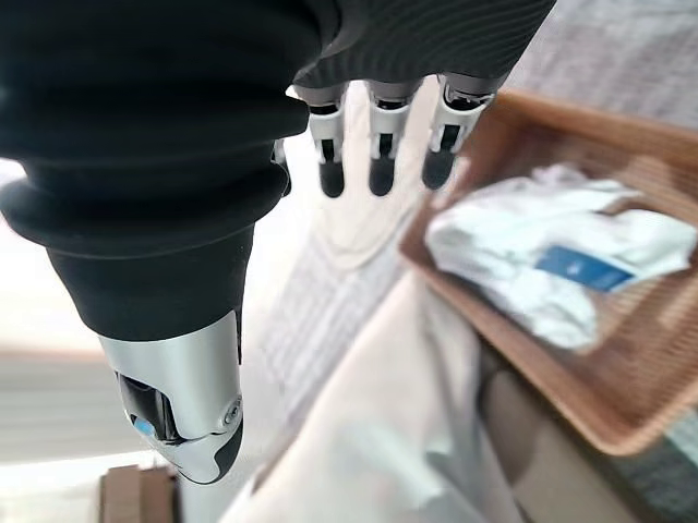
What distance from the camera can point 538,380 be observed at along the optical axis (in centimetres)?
37.1

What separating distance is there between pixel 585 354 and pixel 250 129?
50.6 centimetres

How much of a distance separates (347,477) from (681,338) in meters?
0.384

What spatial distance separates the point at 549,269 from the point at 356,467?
0.333m

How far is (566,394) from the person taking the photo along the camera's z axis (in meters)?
0.369

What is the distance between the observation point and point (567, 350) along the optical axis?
0.433m

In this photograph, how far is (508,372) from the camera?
0.422 m

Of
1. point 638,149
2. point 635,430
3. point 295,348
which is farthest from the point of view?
point 295,348

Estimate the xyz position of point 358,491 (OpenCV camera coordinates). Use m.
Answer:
(0.025, 0.220, 0.349)

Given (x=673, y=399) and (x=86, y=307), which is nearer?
(x=86, y=307)

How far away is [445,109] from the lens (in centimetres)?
13.6

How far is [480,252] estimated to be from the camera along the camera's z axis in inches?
18.79

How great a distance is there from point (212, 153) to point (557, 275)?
0.481 meters

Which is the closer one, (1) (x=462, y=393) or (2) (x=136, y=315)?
(2) (x=136, y=315)

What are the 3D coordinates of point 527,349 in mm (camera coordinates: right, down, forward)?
(242, 91, 429)

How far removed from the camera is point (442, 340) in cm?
45.1

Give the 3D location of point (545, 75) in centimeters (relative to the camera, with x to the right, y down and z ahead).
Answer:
(40.7, -38.5, 65.8)

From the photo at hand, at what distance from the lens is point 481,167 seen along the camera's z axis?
0.534 metres

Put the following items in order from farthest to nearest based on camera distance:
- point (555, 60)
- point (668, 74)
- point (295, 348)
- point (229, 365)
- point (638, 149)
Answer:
point (295, 348)
point (555, 60)
point (668, 74)
point (638, 149)
point (229, 365)

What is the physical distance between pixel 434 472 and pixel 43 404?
243.3cm

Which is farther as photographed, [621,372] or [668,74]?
[668,74]

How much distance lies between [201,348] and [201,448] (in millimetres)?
28

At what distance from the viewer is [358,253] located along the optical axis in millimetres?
998
